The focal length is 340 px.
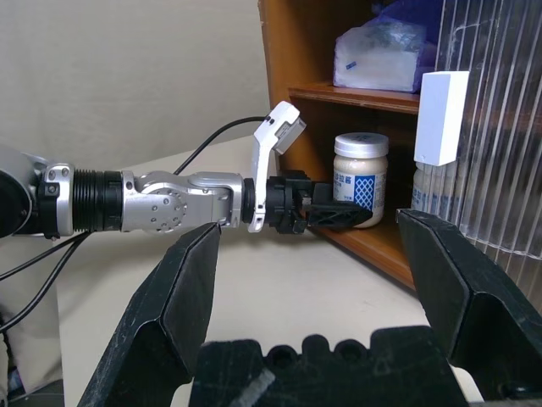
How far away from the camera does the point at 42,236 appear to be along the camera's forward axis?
0.264 meters

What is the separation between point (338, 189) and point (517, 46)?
180mm

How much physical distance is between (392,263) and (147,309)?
261mm

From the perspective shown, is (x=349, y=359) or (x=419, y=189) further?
(x=419, y=189)

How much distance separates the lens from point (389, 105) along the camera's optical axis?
271 mm

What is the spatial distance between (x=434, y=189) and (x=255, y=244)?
0.196 m

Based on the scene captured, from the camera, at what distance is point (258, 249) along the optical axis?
1.188 ft

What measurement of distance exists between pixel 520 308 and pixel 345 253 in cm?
29.2

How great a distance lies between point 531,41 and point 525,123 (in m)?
0.042

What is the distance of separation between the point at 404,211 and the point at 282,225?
0.222m

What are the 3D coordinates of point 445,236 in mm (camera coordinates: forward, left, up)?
(83, -45, -8)

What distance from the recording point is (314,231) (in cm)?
39.2

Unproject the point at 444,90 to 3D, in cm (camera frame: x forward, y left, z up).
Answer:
(19.5, -10.5, 6.7)

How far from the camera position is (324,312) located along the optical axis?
269 millimetres

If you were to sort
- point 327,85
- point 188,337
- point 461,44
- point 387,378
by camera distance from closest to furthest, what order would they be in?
1. point 387,378
2. point 188,337
3. point 461,44
4. point 327,85

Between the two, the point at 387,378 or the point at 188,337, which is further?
the point at 188,337

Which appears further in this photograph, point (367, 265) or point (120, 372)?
point (367, 265)

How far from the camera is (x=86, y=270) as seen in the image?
0.330m

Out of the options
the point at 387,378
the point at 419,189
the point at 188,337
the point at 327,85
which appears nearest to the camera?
the point at 387,378

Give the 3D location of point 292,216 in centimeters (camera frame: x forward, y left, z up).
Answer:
(31.9, -2.4, -1.3)

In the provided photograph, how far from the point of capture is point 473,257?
0.075 metres

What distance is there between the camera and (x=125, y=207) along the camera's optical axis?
0.274 meters

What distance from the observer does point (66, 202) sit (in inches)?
10.00
